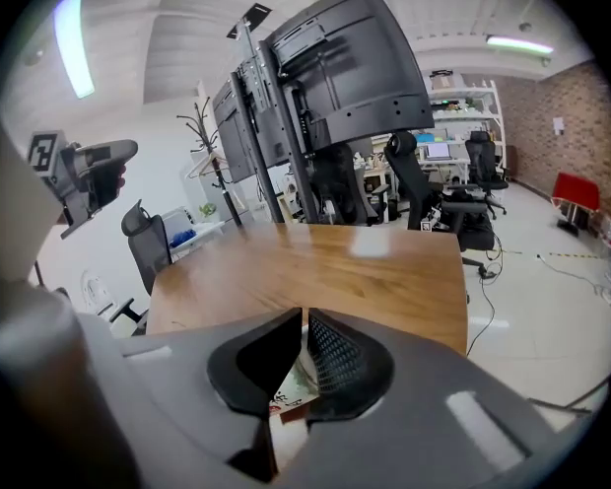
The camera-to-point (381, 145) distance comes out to 199 centimetres.
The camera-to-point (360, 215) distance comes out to 97 centimetres.
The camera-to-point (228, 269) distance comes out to 39 centimetres.
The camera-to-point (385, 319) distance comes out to 16 centimetres.
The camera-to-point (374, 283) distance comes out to 21 centimetres.
